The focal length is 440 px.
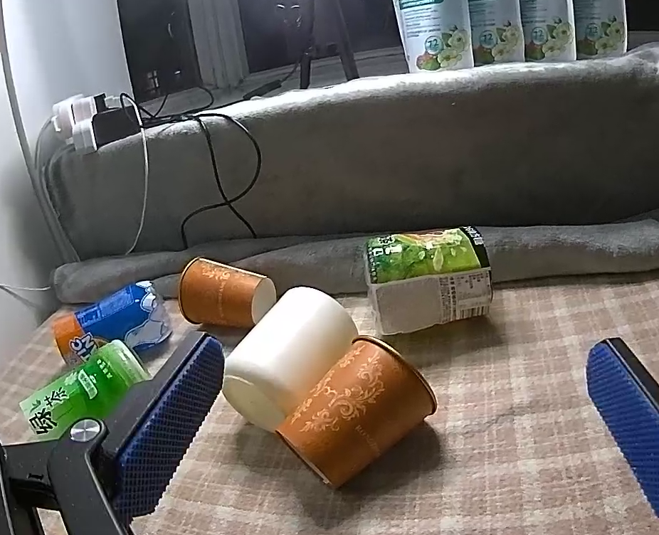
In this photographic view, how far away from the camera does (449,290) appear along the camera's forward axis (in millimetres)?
328

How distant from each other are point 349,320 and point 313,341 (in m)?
0.038

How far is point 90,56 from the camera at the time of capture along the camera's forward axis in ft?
2.145

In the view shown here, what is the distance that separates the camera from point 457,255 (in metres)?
0.331

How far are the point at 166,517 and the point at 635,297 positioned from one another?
1.358ft

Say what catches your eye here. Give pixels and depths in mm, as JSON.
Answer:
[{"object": "green-labelled bottle", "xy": [432, 281], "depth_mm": 327}, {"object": "orange paper cup", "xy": [357, 409], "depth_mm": 244}, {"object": "tipped white cup", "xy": [290, 352], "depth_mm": 292}, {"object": "checked table", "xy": [471, 512], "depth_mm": 211}]

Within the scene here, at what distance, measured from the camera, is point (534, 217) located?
0.407 metres

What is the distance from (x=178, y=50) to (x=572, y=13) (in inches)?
40.41

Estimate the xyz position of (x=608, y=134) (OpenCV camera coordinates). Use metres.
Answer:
(0.265, -0.124, 0.345)

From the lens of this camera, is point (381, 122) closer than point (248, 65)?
Yes

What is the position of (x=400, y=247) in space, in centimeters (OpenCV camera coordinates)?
(5.5, -1.5, 34.0)

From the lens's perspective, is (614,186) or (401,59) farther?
(401,59)

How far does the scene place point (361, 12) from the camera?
1041mm

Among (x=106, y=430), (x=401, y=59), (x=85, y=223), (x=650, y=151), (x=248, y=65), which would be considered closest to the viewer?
(x=106, y=430)

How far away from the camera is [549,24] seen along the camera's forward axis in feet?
1.332

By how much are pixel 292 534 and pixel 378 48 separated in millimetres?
1145

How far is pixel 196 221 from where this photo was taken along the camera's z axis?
50.9cm

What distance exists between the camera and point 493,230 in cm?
39.0
